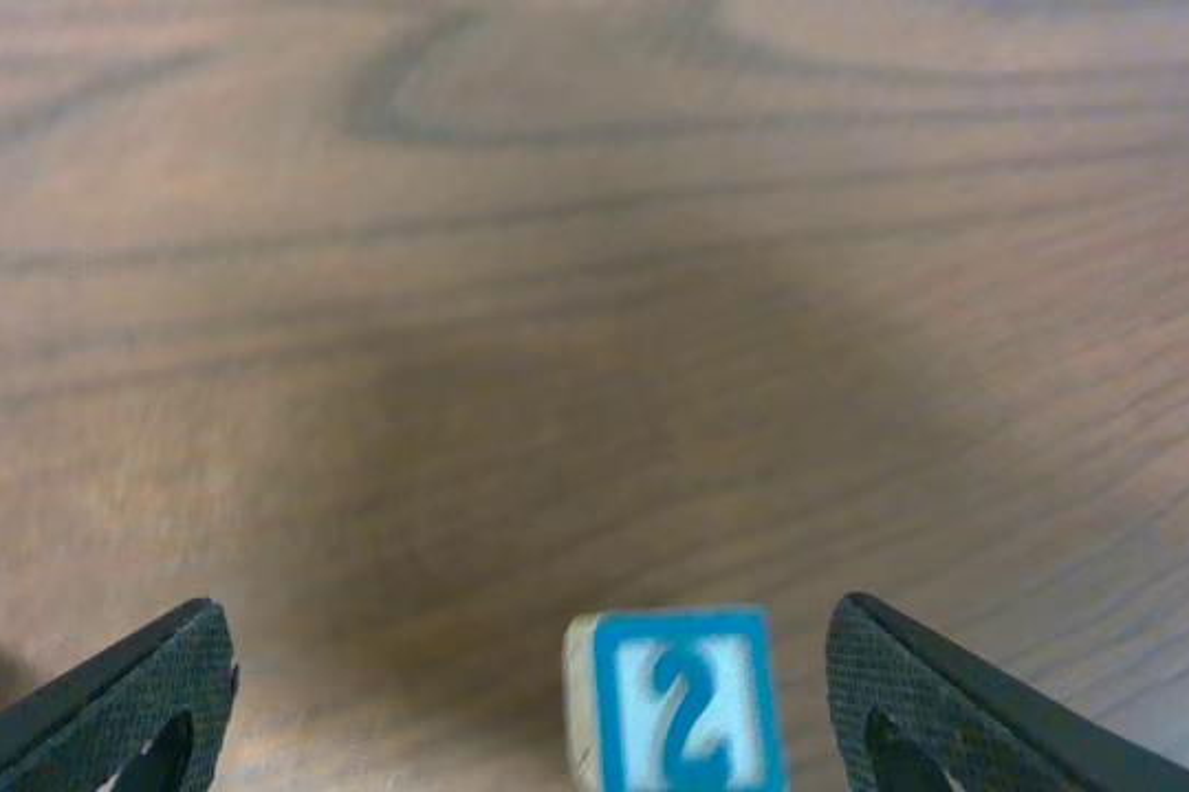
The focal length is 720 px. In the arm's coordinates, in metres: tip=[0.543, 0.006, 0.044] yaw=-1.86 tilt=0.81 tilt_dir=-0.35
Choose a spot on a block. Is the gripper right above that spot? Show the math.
Block: pixel (670, 685)
Going straight down, the gripper lands at: (503, 661)
Error right in the image ≈ 0.025 m
Error up in the image ≈ -0.004 m
Image right, in the arm's axes = (cos(yaw), sin(yaw)) = (cos(-1.86), sin(-1.86)) = (-0.285, -0.958)
Image up, in the arm's axes = (-sin(yaw), cos(yaw)) = (0.958, -0.285)
Move = error right × image right + error up × image up = 0.025 × (-0.285, -0.958) + (-0.004) × (0.958, -0.285) = (-0.011, -0.023) m
Target = tip + move = (0.543, 0.006) + (-0.011, -0.023) = (0.532, -0.017) m
Length of the move = √((-0.011)² + (-0.023)²) = 0.025 m
Lined up (within 0.02 m)? 0.025 ≥ 0.02, so no
